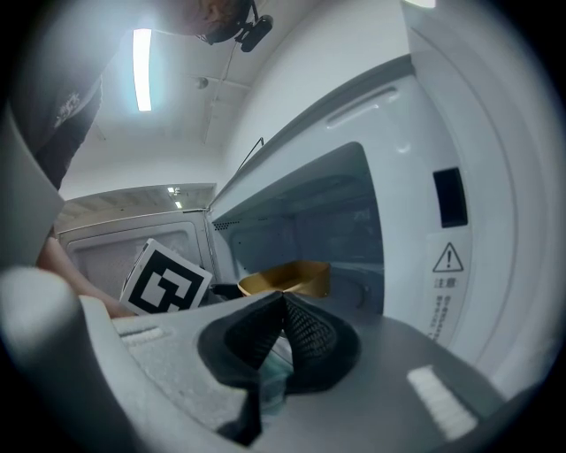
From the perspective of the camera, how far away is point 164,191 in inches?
130.80

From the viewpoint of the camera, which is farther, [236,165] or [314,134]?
[236,165]

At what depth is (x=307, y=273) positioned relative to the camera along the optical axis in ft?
1.012

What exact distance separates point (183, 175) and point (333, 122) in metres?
3.126

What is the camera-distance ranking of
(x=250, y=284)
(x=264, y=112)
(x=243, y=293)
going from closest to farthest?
(x=243, y=293), (x=250, y=284), (x=264, y=112)

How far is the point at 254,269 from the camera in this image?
1.105 ft

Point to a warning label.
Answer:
(447, 257)

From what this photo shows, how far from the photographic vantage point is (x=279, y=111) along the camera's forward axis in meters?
1.037

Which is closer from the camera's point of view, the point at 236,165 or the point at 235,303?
the point at 235,303

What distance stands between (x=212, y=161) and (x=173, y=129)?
3.540 ft

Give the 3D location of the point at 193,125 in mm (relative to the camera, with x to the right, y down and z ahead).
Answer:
(-1785, -2001, 1963)

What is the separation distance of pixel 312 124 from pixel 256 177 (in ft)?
0.223

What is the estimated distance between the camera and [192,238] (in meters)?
0.239

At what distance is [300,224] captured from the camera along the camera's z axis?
0.438 metres

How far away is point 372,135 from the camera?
4.9 centimetres

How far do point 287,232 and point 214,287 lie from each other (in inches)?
11.03

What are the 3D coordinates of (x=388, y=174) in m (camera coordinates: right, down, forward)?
(0.049, -0.024, 0.051)

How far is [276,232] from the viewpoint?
0.396 metres
